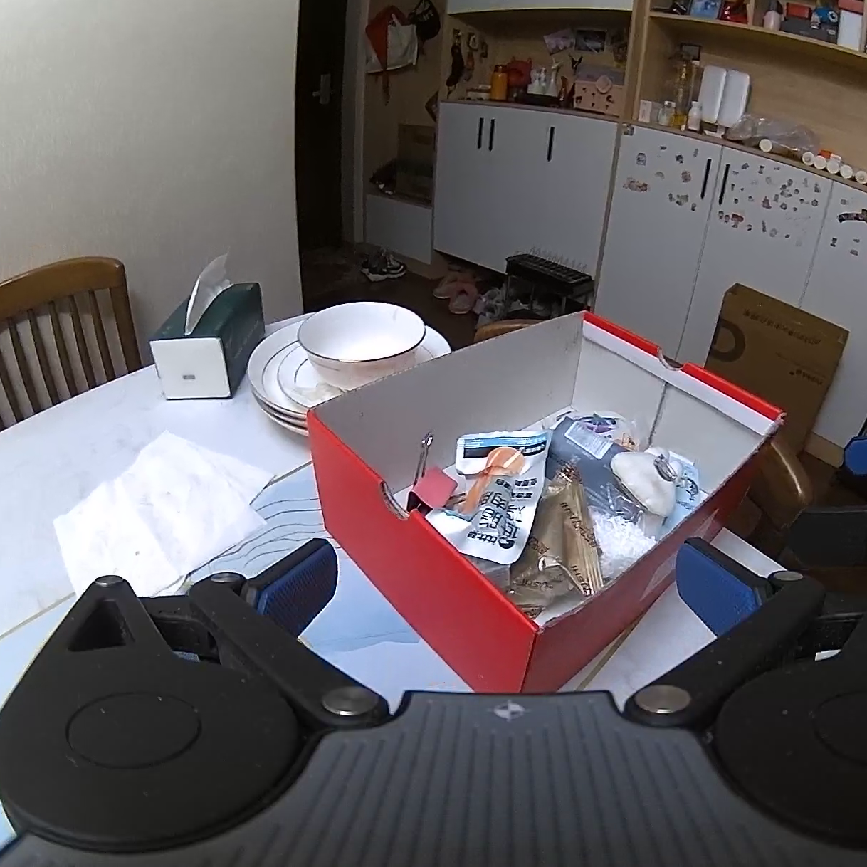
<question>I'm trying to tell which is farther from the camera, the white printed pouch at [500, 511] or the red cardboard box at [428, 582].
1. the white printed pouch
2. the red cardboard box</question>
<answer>1. the white printed pouch</answer>
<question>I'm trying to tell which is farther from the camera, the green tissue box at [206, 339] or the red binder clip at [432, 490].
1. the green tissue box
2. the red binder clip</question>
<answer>1. the green tissue box</answer>
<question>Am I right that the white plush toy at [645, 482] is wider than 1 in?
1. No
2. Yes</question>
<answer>2. Yes</answer>
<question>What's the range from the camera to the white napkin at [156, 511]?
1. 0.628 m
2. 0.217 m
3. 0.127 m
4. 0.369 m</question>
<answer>4. 0.369 m</answer>
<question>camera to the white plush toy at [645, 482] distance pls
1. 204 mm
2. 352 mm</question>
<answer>2. 352 mm</answer>
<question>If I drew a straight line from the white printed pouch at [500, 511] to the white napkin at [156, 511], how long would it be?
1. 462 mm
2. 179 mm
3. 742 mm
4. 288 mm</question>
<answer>4. 288 mm</answer>
